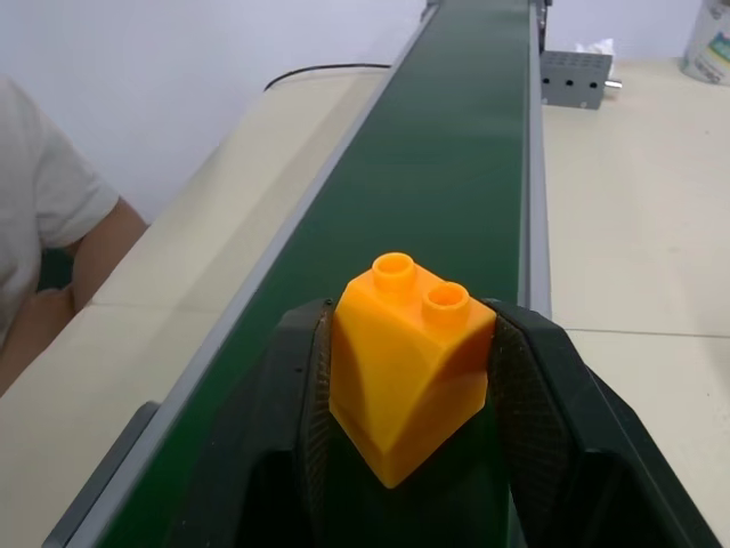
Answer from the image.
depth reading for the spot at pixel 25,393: 213 mm
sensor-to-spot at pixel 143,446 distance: 101 mm
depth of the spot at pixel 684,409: 178 mm
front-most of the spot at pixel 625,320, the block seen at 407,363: the block seen at 407,363
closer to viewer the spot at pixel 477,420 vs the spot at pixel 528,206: the spot at pixel 477,420
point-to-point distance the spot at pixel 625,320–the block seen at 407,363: 174 mm
